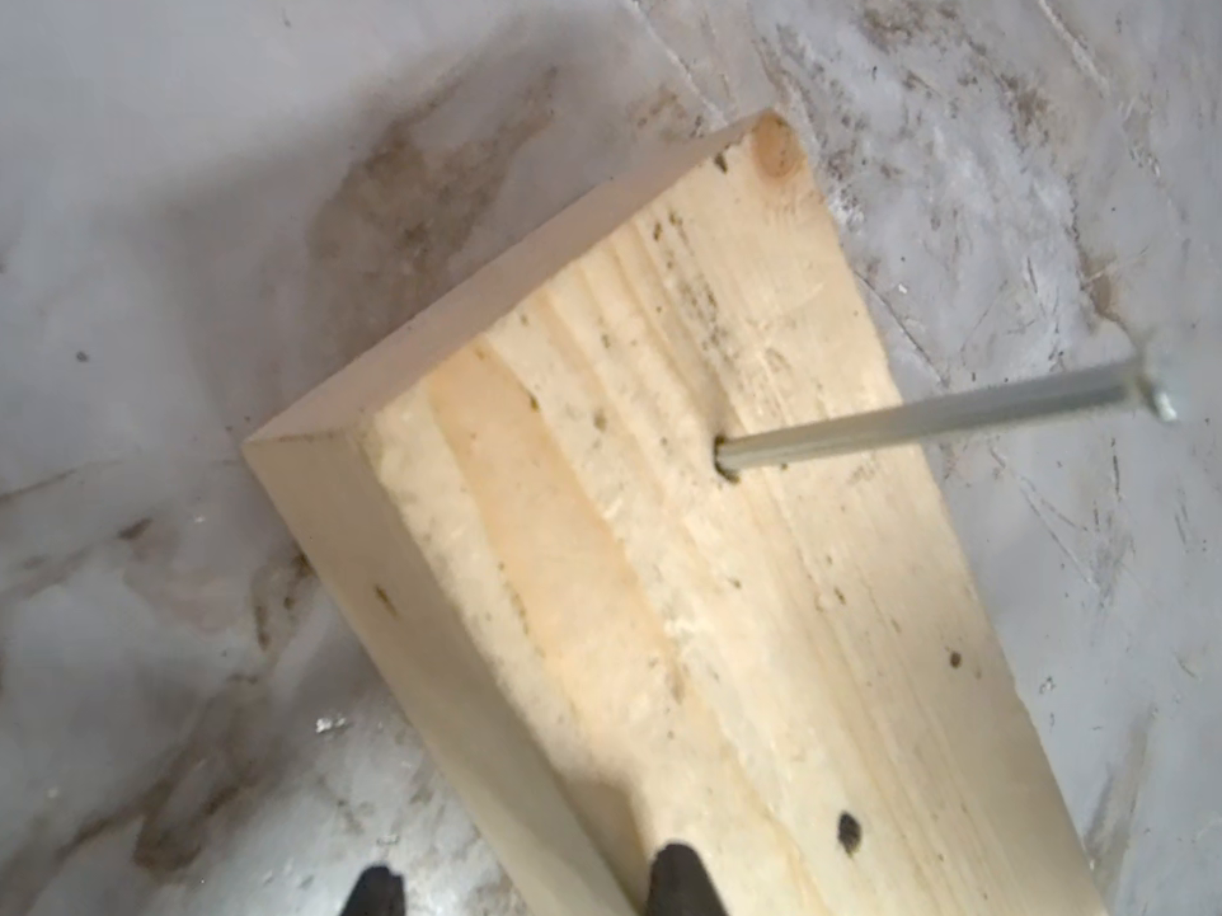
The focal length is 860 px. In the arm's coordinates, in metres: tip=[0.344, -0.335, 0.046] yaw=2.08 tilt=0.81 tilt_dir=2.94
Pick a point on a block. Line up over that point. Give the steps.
Block: pixel (676, 654)
Spot straight below the gripper: (377, 832)
Error right in the picture ≈ 0.019 m
Error up in the picture ≈ 0.025 m
Picture right, in the arm's axes = (cos(yaw), sin(yaw)) = (cos(2.08), sin(2.08)) = (-0.487, 0.873)
Picture up, in the arm's axes = (-sin(yaw), cos(yaw)) = (-0.873, -0.487)
Move = error right * picture right + error up * picture up = 0.019 * (-0.487, 0.873) + 0.025 * (-0.873, -0.487) = (-0.031, 0.004) m
Goal = tip + move = (0.344, -0.335) + (-0.031, 0.004) = (0.313, -0.331) m
Length of the move = sqrt((-0.031)^2 + 0.004^2) = 0.031 m
Lined up to begin with (within 0.02 m)? 0.031 >= 0.02, so no
